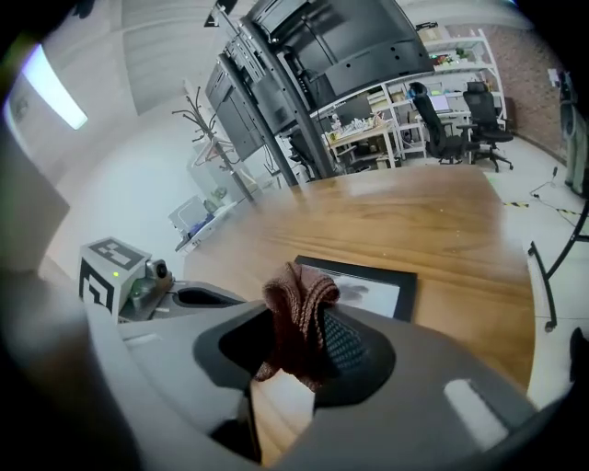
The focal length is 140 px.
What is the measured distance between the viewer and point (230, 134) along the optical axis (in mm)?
832

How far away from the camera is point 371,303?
0.11 metres

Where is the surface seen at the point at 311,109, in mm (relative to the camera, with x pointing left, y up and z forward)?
(-58, 480, 422)

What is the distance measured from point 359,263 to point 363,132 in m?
2.12

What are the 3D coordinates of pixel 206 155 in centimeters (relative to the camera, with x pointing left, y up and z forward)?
(63.6, 56.1, 80.1)

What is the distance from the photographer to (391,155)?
1.43 metres

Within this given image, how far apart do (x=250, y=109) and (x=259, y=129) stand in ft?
0.33

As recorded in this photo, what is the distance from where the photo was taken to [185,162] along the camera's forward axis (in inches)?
62.46

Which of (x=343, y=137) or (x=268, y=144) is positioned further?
(x=343, y=137)

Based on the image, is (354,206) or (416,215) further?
(354,206)

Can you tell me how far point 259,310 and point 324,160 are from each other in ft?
1.74

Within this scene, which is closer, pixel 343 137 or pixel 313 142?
pixel 313 142

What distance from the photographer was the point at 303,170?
9.832ft

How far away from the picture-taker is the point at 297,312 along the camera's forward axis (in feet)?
0.29

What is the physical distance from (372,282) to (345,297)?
32 millimetres

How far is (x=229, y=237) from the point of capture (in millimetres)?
487

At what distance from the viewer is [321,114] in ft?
7.40

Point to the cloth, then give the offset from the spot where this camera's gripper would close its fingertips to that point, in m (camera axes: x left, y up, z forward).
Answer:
(297, 298), offset (-0.008, 0.010, -0.019)
